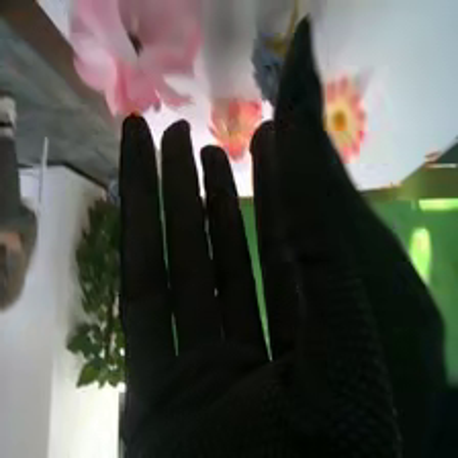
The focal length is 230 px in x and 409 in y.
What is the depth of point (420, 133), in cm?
21.9
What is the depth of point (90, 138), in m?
2.062
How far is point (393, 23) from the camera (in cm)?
13.1
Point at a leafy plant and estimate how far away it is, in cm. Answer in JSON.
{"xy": [99, 340], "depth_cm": 255.2}
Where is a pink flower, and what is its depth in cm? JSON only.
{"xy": [125, 50], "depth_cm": 11.9}
